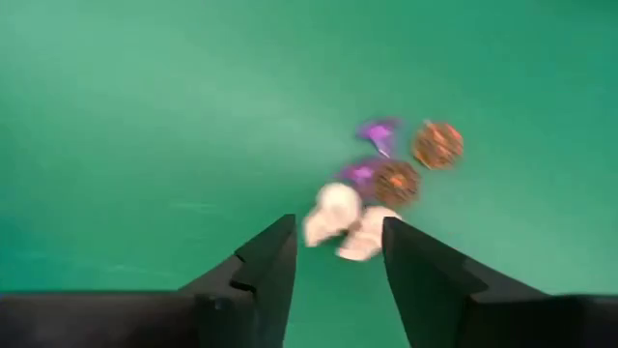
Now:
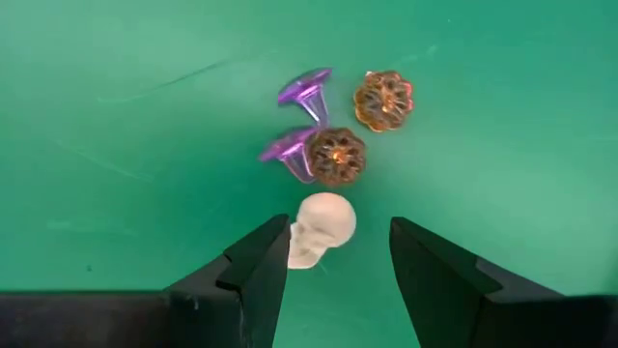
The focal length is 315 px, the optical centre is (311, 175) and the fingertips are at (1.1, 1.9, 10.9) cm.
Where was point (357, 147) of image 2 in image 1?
[413, 177]
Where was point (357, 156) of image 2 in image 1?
[412, 184]
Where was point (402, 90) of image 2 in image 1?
[452, 137]
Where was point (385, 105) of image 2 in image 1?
[438, 147]
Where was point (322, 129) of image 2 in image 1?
[386, 159]
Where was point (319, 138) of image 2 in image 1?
[382, 165]
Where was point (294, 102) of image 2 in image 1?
[367, 138]
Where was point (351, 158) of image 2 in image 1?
[406, 184]
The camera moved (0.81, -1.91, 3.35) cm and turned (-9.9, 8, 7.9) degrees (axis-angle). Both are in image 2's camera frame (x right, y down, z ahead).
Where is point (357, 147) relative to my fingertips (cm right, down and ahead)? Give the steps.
In image 1: (413, 177)
Lens distortion: small
With the camera's turn undone = (413, 177) rotated by (9.9, -8, -7.9) degrees = (363, 112)
Disparity in y = 112 − 147 = -35 px
Pixels from centre = 112 − 175 = -63 px
Depth = (focal length × move down − pixels from centre × move ahead) ÷ disparity = (315 × (-1.91) − (-63) × 3.35) ÷ (-35) = (-601.65 − (-211.05)) ÷ (-35) = -390.6 ÷ (-35) = 11.2 cm
Right of the camera = (x − centre x) × depth ÷ focal length = (357 − 311) × 11.2 ÷ 315 = 1.6 cm
Down from the camera = (y − centre y) × depth ÷ focal length = (147 − 175) × 11.2 ÷ 315 = -1.0 cm
From the fingertips = (right, down, depth) − fingertips = (1.6, -1.0, 11.2) − (1.1, 1.9, 10.9) = (0.5, -2.9, 0.3) cm
Would closing now pinch that exact spot? no
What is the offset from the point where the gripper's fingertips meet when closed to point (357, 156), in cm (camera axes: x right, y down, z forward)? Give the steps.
In image 1: (412, 184)
Lens distortion: small
With the camera's turn undone = (412, 184) rotated by (9.9, -8, -7.9) degrees = (363, 119)
Disparity in y = 119 − 156 = -37 px
Pixels from centre = 119 − 175 = -56 px
Depth = (focal length × move down − pixels from centre × move ahead) ÷ disparity = (315 × (-1.91) − (-56) × 3.35) ÷ (-37) = (-601.65 − (-187.6)) ÷ (-37) = -414.05 ÷ (-37) = 11.2 cm
Right of the camera = (x − centre x) × depth ÷ focal length = (357 − 311) × 11.2 ÷ 315 = 1.6 cm
Down from the camera = (y − centre y) × depth ÷ focal length = (156 − 175) × 11.2 ÷ 315 = -0.7 cm
From the fingertips = (right, down, depth) − fingertips = (1.6, -0.7, 11.2) − (1.1, 1.9, 10.9) = (0.5, -2.6, 0.3) cm
Would closing now pinch that exact spot? no
